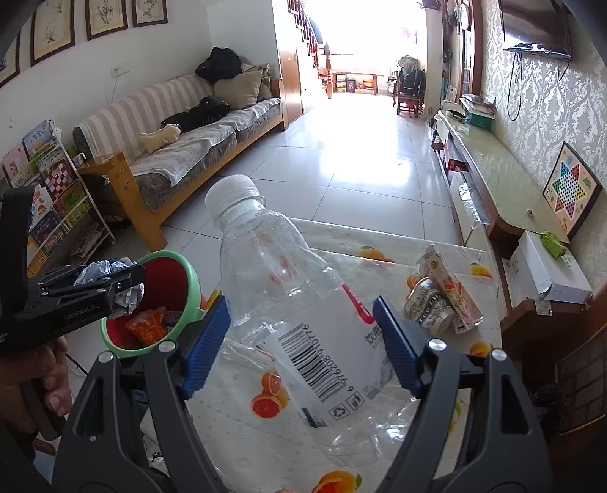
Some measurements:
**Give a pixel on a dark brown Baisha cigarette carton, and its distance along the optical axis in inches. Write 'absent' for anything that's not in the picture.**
absent

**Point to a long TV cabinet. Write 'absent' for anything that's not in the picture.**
(493, 171)

